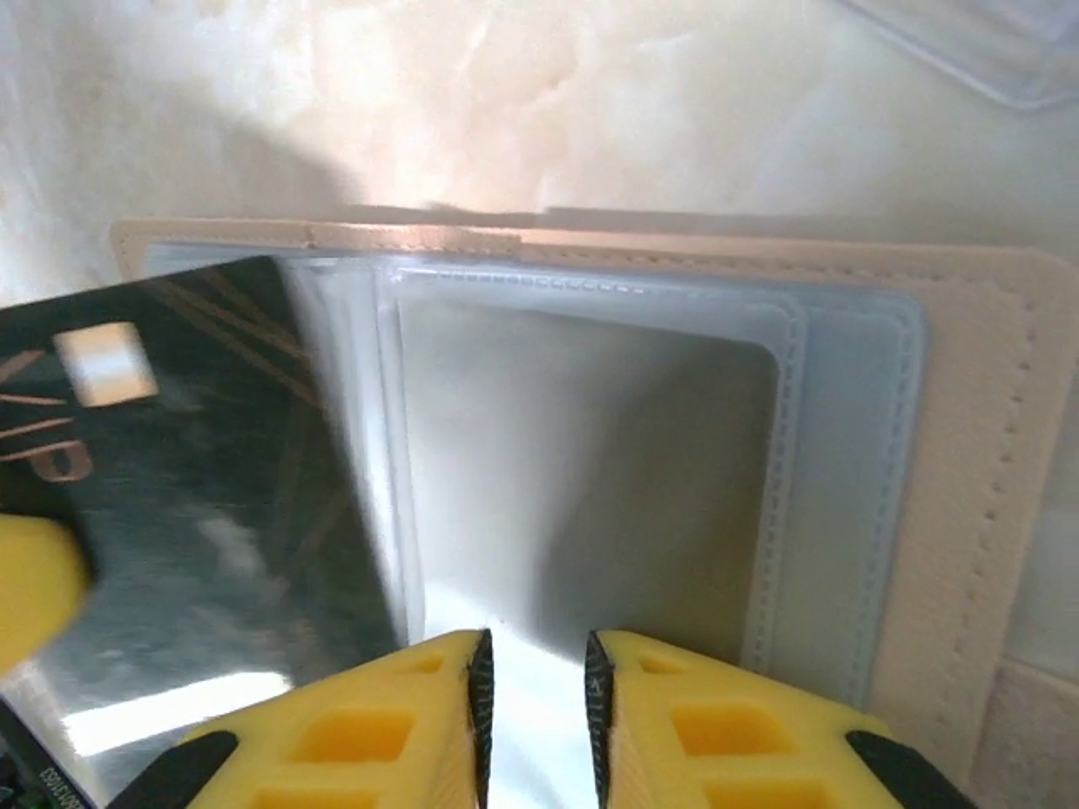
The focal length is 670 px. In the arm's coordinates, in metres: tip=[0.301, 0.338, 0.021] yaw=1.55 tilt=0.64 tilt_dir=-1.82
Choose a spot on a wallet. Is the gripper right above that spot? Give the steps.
Wallet: at (759, 454)
Spot straight below the gripper: (575, 633)
Error right in the picture ≈ 0.023 m
Error up in the picture ≈ 0.033 m
Picture right, in the arm's axes = (cos(yaw), sin(yaw)) = (cos(1.55), sin(1.55)) = (0.021, 1.000)
Picture up, in the arm's axes = (-sin(yaw), cos(yaw)) = (-1.000, 0.021)
Move = error right × picture right + error up × picture up = 0.023 × (0.021, 1.000) + 0.033 × (-1.000, 0.021) = (-0.033, 0.024) m
Target = tip + move = (0.301, 0.338) + (-0.033, 0.024) = (0.268, 0.362) m
Distance to move = √((-0.033)² + 0.024²) = 0.041 m
Lined up (within 0.02 m)? 0.041 ≥ 0.02, so no
